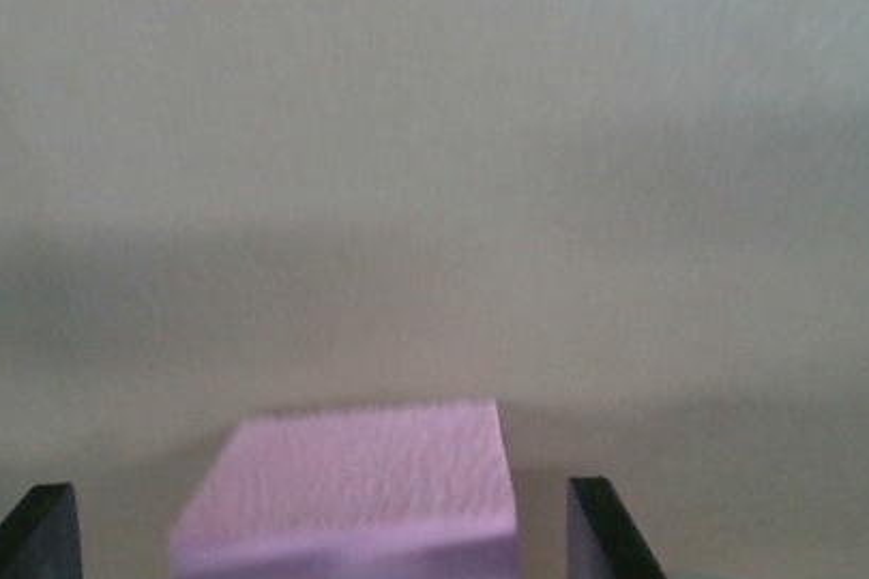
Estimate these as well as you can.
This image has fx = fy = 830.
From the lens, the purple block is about 14cm away.
